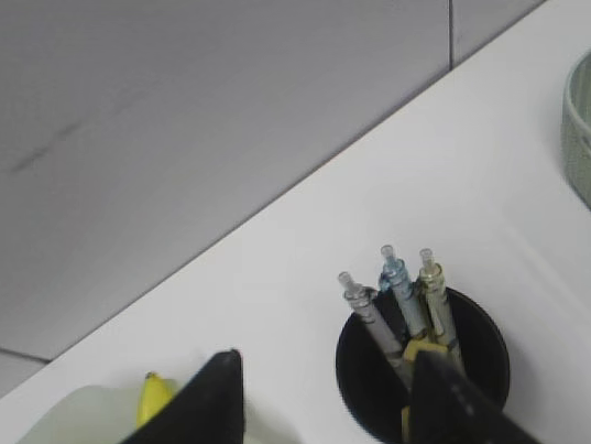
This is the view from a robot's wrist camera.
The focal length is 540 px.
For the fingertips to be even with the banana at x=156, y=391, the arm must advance 6.6 in.
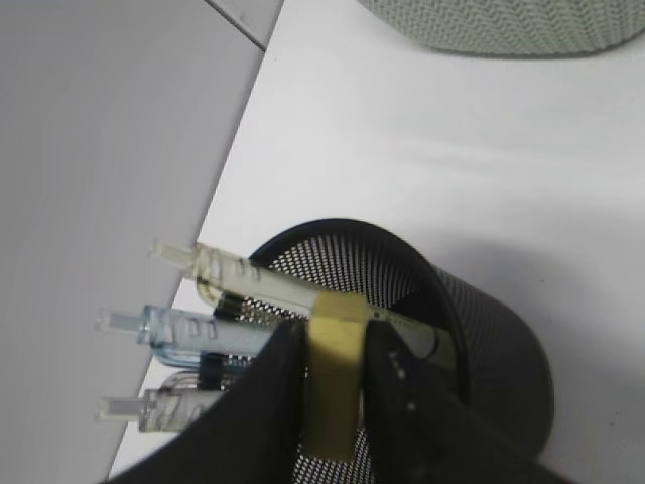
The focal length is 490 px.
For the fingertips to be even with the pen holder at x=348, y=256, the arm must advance 1.4 in.
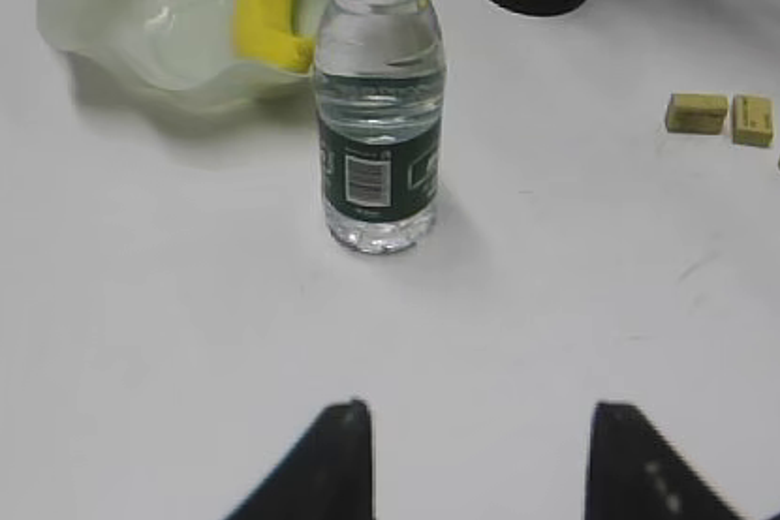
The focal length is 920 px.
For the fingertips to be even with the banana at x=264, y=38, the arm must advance 16.5 in.
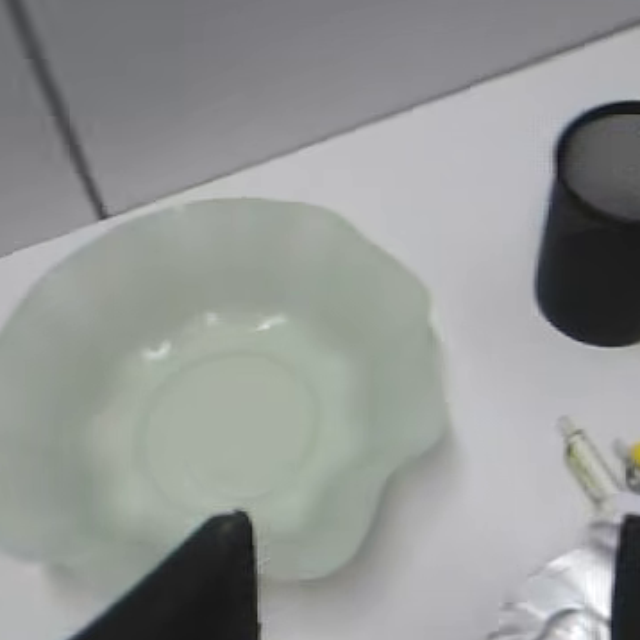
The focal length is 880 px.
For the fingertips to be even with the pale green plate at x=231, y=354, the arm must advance 13.2 in.
